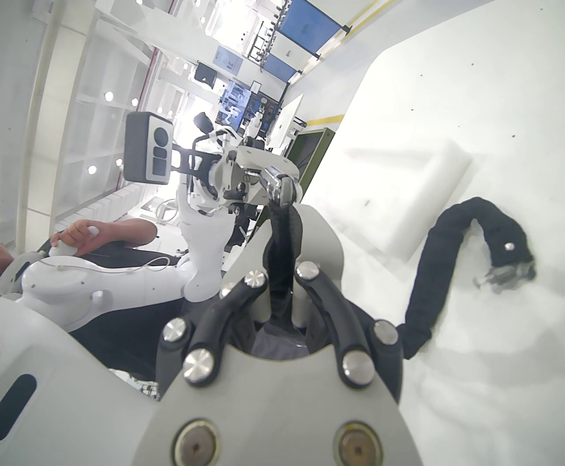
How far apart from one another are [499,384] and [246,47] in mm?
6687

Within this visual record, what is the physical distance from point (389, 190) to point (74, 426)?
506 millimetres

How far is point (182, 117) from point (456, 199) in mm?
6930

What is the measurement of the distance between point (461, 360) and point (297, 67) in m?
5.939

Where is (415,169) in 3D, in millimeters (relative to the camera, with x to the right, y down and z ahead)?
(204, -83, 315)

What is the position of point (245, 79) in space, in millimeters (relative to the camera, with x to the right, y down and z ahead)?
(-852, -3446, 4932)

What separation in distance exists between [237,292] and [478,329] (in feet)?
0.820

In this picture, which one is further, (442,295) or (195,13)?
(195,13)

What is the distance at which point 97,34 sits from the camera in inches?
133.12

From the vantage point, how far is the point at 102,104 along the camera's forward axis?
4176 millimetres

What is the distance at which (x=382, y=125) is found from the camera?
17.29 inches

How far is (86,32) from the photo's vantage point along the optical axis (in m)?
2.976

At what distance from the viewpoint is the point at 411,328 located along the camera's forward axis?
0.241m

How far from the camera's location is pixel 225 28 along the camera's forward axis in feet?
16.430

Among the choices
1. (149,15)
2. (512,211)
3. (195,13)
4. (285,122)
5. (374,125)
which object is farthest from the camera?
(195,13)

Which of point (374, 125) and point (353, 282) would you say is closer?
point (353, 282)

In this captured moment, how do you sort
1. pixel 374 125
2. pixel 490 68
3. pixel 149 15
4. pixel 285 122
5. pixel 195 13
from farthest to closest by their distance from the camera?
1. pixel 195 13
2. pixel 149 15
3. pixel 285 122
4. pixel 374 125
5. pixel 490 68

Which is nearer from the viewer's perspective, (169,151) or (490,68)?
(169,151)

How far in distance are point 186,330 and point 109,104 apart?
20.503 feet

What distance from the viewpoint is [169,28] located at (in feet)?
13.498

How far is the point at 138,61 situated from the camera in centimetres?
466.6

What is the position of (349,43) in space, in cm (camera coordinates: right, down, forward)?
(104.2, -276.9, 310.0)

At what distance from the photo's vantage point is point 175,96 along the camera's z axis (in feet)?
18.379
